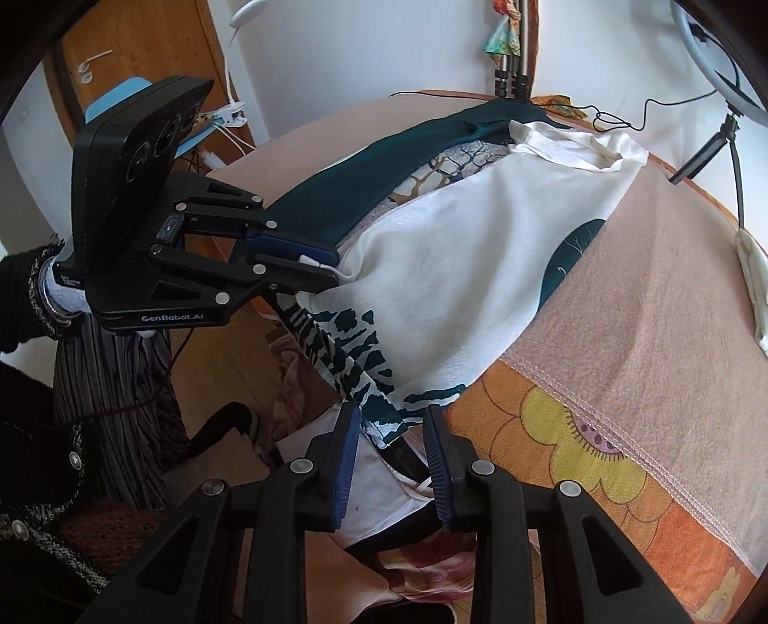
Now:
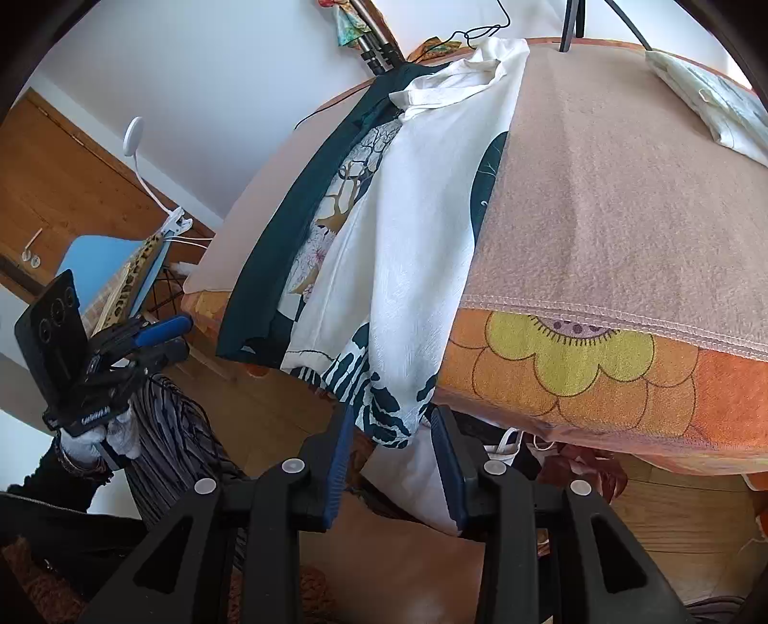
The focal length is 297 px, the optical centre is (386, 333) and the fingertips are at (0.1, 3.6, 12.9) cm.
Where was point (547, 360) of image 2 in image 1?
[564, 455]
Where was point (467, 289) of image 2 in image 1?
[520, 350]
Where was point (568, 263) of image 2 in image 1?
[614, 378]
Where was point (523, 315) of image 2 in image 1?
[560, 404]
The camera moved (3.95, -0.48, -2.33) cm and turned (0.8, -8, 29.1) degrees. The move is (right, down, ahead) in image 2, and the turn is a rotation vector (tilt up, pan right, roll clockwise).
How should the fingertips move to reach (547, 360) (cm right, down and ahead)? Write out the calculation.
In image 1: (564, 455)
Lens distortion: too large to triangulate
Depth by eye ≈ 11.7 cm
Right of the camera ≈ 7.1 cm
Down from the camera ≈ 1.2 cm
From the fingertips = (right, down, depth) - fingertips = (7.1, 1.2, 11.7) - (0.1, 3.6, 12.9) = (7.0, -2.4, -1.2) cm
Between the fingers? no
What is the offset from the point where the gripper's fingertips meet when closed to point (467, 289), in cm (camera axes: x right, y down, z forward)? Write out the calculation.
In image 1: (520, 350)
Lens distortion: too large to triangulate
Depth by eye ≈ 14.9 cm
Right of the camera ≈ 4.2 cm
Down from the camera ≈ -2.3 cm
From the fingertips = (right, down, depth) - fingertips = (4.2, -2.3, 14.9) - (0.1, 3.6, 12.9) = (4.1, -5.9, 2.0) cm
Between the fingers? no
